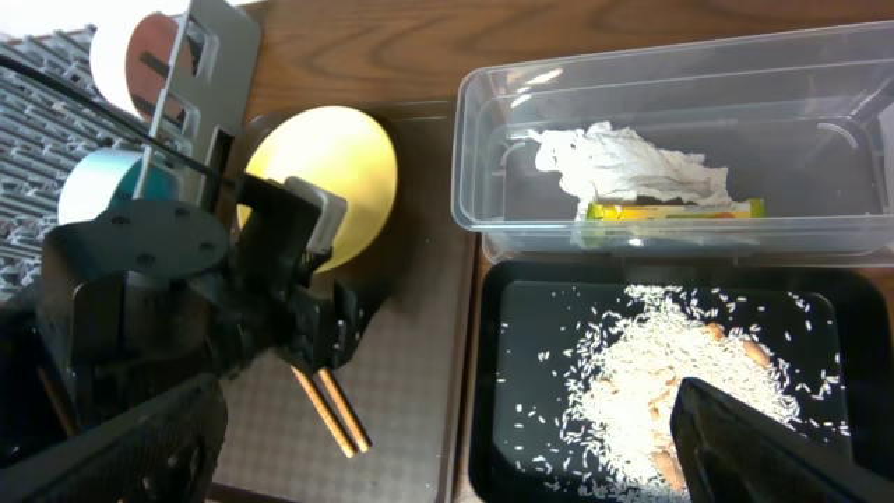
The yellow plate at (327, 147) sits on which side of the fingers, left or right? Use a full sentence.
With the gripper as reference, the yellow plate sits to the left.
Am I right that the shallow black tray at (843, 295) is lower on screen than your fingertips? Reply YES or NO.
NO.
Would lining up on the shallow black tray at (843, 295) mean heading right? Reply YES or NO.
YES.
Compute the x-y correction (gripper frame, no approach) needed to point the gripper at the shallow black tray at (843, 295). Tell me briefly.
Shift 28.9 centimetres right and 9.5 centimetres down.
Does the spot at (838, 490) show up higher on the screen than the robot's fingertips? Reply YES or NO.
NO.
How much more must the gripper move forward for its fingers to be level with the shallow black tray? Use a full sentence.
Along the tool axis, the shallow black tray sits beyond the tool tip by 21.3 centimetres.
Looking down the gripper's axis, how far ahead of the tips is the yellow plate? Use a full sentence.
The yellow plate lies ahead of the gripper tips, along the gripper axis, by 42.3 centimetres.
